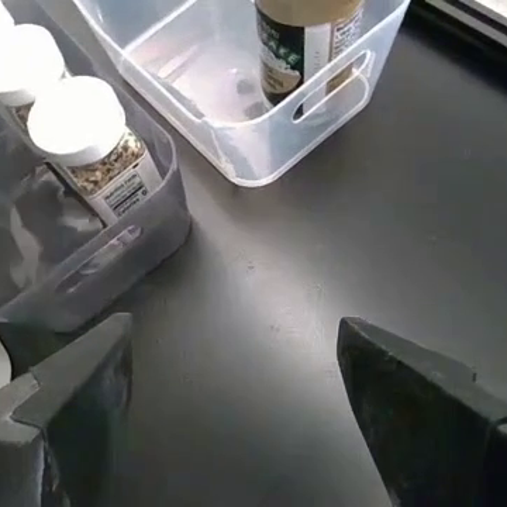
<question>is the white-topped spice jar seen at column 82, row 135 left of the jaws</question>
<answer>yes</answer>
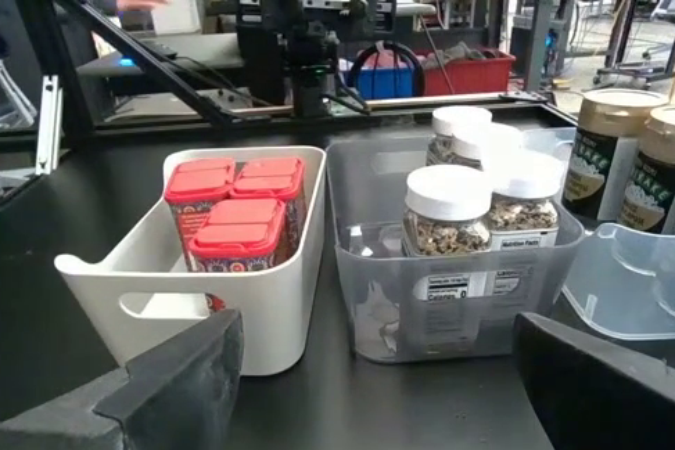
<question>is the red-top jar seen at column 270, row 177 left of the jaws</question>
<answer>yes</answer>
